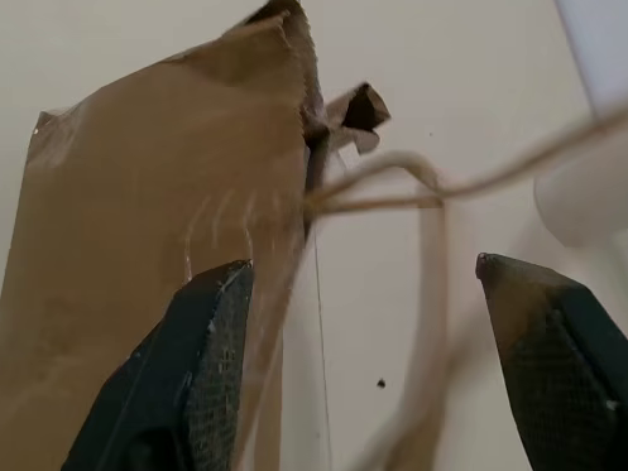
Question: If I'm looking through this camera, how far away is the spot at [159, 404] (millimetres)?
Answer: 62

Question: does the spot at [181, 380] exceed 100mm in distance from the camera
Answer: No.

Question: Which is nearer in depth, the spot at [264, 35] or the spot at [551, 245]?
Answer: spot at [264, 35]

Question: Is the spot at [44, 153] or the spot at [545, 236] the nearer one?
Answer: spot at [44, 153]

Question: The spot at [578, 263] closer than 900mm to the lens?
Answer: Yes.

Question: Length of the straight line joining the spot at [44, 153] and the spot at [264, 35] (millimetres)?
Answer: 98

